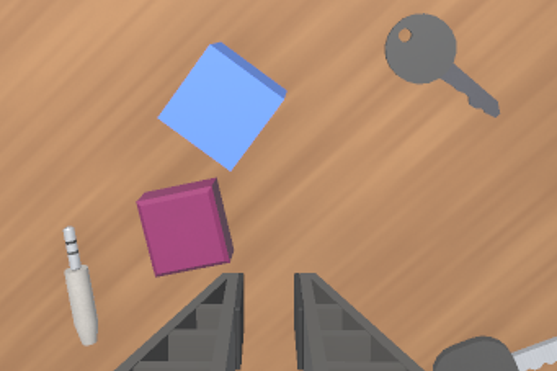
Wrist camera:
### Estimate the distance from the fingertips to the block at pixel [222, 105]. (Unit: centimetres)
6.3cm

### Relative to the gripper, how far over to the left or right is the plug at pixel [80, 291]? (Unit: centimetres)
left by 6.0cm

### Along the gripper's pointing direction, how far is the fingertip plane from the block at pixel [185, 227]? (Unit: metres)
0.061m

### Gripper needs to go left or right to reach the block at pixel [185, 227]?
left

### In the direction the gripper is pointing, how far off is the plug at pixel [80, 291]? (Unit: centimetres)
7.0cm

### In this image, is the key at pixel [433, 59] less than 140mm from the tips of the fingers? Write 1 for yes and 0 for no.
1

